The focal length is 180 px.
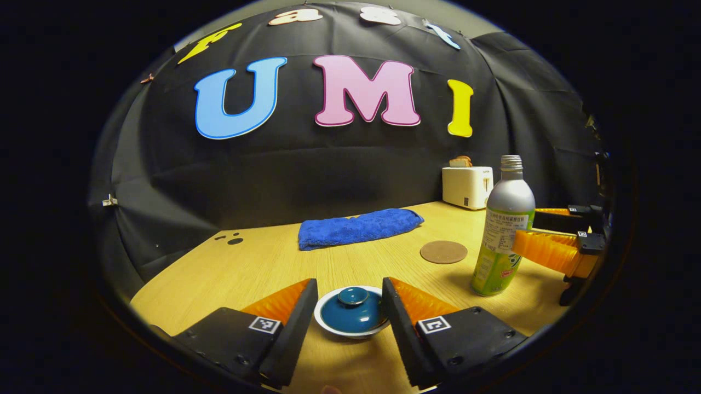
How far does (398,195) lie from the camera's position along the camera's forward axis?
574 millimetres

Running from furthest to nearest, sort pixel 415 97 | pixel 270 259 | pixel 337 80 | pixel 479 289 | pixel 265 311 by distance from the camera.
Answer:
pixel 415 97, pixel 337 80, pixel 270 259, pixel 479 289, pixel 265 311

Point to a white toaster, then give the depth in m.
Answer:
(467,186), 0.477 m

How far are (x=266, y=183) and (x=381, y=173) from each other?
35.5 cm

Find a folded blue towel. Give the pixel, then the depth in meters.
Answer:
(358, 229), 0.398 meters

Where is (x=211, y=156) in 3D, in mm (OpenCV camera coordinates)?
(-429, -172, 404)

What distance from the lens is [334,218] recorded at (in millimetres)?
529

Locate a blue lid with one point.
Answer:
[352, 313]

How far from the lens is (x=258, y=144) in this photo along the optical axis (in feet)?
1.421

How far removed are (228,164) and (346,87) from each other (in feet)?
1.471

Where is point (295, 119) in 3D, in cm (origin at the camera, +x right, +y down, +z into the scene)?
(-15.3, -27.9, 43.0)

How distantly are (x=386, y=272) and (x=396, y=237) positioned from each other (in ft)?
0.471

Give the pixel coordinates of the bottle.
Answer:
(504,229)

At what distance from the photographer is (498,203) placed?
0.125 metres

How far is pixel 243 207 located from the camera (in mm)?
494

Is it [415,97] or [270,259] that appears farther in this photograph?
[415,97]

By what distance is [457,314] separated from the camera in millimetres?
62

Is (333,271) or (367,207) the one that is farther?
(367,207)

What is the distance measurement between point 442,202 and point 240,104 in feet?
2.690

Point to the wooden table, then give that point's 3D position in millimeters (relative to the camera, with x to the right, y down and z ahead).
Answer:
(263, 262), at (-172, 134, 306)

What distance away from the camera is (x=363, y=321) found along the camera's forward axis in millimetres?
104

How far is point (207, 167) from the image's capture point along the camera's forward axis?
16.21 inches

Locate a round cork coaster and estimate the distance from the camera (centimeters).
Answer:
[443, 251], 26.9 centimeters
